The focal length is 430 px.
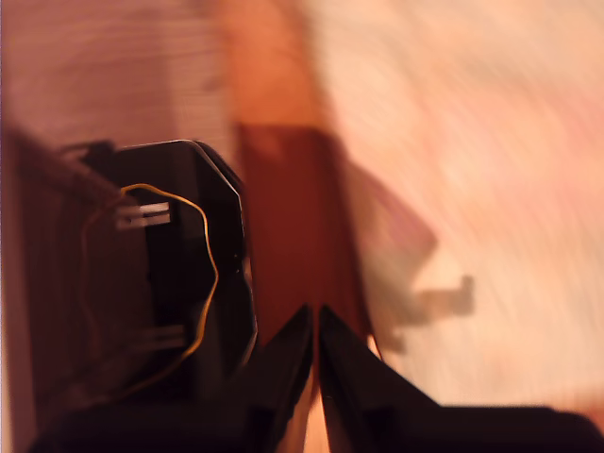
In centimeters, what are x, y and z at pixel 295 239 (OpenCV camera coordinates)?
(-0.6, 0.7, 22.5)

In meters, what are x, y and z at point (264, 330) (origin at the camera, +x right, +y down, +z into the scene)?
(-0.022, 0.054, 0.221)

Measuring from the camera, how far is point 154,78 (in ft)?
0.770

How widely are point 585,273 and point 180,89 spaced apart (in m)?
0.236

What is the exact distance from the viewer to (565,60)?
0.235 metres

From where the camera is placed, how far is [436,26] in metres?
0.236

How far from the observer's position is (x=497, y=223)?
227 mm

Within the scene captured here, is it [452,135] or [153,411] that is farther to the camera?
[452,135]

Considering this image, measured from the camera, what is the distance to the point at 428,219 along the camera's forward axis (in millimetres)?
226

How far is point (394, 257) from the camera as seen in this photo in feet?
0.737

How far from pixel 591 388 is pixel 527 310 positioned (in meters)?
0.051

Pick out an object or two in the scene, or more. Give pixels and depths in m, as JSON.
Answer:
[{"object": "towel", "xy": [472, 142], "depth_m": 0.231}]

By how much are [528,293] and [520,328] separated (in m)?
0.019

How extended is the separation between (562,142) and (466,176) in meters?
0.055

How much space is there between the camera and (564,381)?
219 mm

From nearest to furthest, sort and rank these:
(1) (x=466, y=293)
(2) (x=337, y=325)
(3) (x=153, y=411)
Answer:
1. (3) (x=153, y=411)
2. (2) (x=337, y=325)
3. (1) (x=466, y=293)

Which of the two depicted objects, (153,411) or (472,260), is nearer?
(153,411)

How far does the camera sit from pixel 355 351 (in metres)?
0.099
